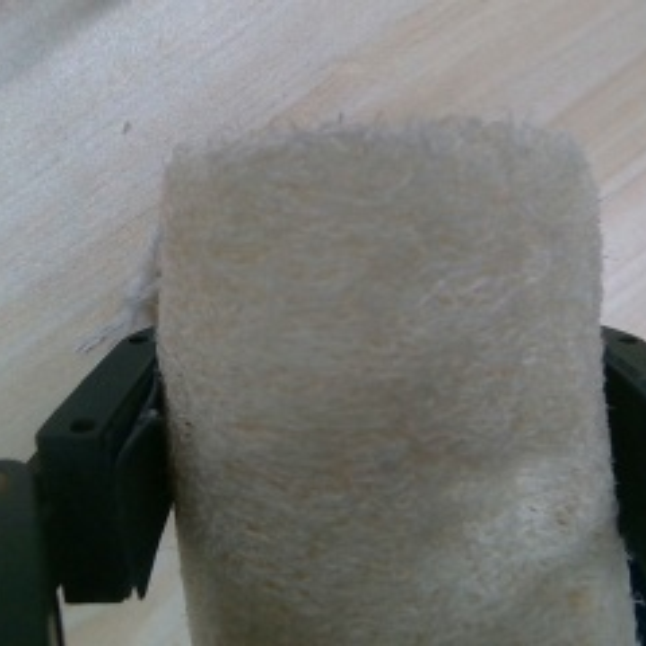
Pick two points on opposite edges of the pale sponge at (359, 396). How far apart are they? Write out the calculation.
Physical span ≈ 5.6 cm
Endpoints: (169, 413), (601, 376)
Span in pixels = √((601 − 169)² + (413 − 376)²) = 434 px
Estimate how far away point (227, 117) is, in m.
0.127
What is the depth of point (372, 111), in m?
0.135
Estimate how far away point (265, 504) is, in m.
0.069
